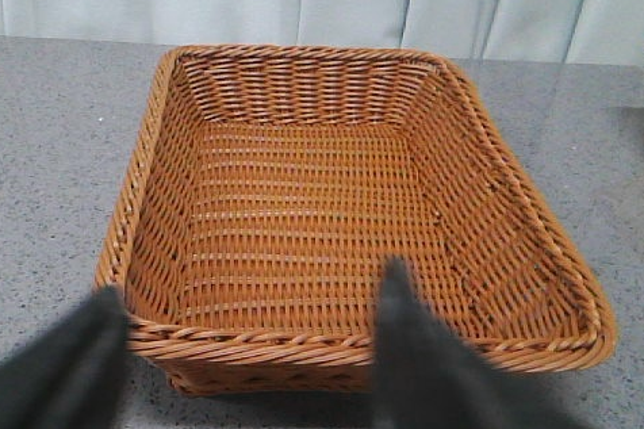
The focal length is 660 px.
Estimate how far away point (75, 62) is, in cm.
67.1
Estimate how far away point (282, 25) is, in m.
0.723
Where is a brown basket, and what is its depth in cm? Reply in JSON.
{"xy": [288, 168], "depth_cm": 50.6}
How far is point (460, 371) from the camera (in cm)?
8.9
